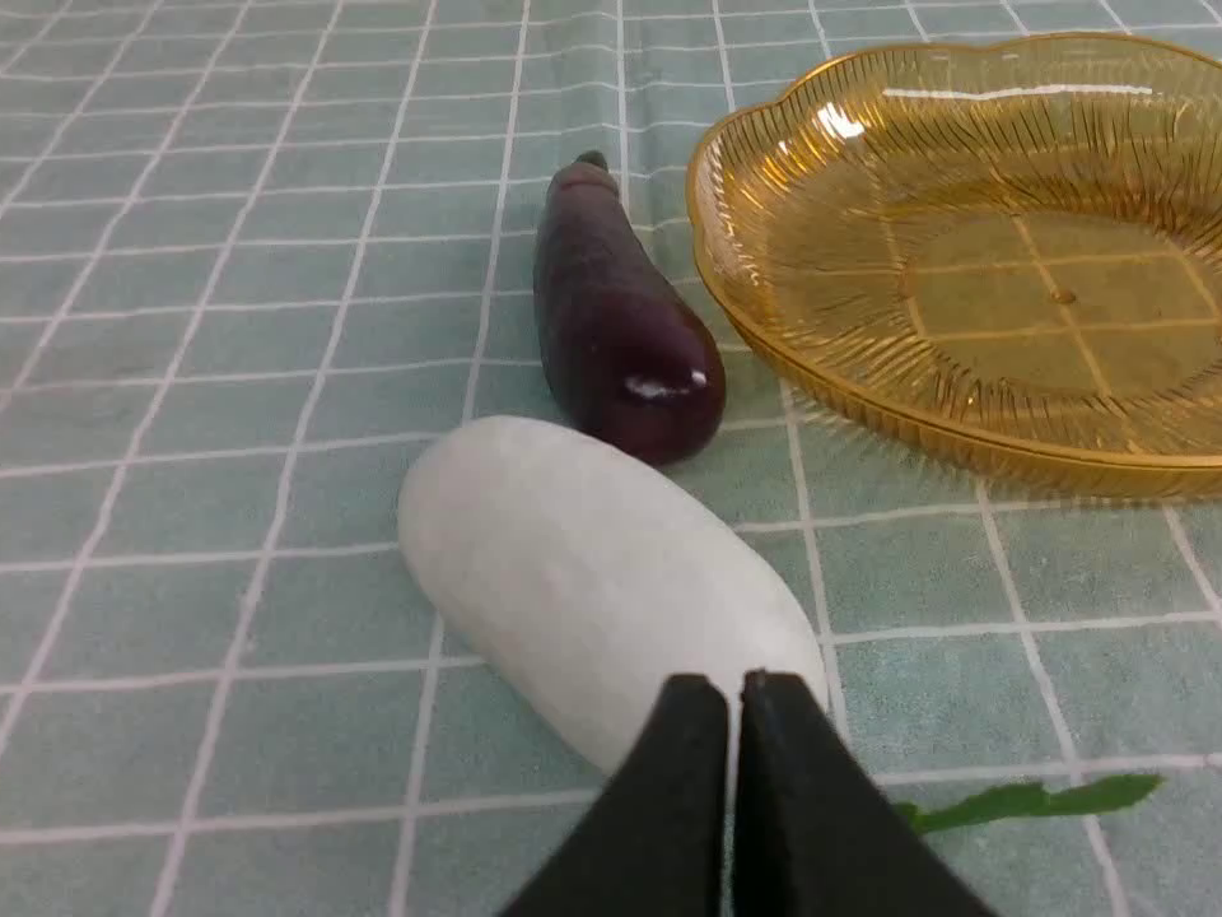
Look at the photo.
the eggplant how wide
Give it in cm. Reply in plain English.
Measured across, the eggplant comes to 4 cm.
